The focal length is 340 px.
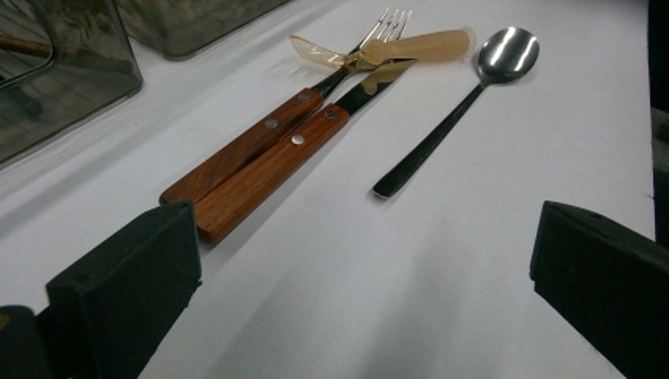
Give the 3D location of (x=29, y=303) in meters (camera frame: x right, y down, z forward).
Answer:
(-0.101, 0.038, 0.113)

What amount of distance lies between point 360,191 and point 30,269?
5.13 inches

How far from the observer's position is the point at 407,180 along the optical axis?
168 millimetres

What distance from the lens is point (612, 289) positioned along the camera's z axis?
6.3 centimetres

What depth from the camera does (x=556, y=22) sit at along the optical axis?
0.309 meters

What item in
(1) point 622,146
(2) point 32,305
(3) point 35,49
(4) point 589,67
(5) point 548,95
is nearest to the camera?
(2) point 32,305

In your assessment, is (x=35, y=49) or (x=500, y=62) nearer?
(x=35, y=49)

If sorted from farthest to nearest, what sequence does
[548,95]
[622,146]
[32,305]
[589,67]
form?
[589,67] > [548,95] > [622,146] > [32,305]

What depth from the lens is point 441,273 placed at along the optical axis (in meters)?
0.140

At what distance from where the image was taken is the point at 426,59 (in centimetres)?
22.9

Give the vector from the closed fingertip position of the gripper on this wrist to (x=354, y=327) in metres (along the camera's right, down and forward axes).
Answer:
(-0.003, 0.042, 0.009)

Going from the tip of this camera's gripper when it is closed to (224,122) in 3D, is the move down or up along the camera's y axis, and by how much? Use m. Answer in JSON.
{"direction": "up", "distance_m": 0.043}

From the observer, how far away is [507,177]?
0.588 feet

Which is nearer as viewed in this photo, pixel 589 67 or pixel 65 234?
pixel 65 234

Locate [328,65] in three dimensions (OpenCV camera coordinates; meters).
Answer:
(-0.003, -0.077, 0.212)

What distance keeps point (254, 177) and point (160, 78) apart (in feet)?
0.333

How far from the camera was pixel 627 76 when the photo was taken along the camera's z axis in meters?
0.262

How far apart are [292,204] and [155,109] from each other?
0.093 meters

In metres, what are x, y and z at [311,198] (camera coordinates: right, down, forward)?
(-0.010, 0.004, 0.156)

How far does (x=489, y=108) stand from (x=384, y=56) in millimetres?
74

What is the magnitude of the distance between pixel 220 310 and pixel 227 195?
0.044 m

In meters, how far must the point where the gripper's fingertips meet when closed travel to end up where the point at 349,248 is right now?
0.034

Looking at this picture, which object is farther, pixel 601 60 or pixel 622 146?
pixel 601 60

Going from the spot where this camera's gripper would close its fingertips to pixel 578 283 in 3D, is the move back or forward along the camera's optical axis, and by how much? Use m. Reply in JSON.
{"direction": "back", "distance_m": 0.043}

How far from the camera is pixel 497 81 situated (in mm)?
232

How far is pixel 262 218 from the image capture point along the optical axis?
0.146m

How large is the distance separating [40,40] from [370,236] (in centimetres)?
15.4
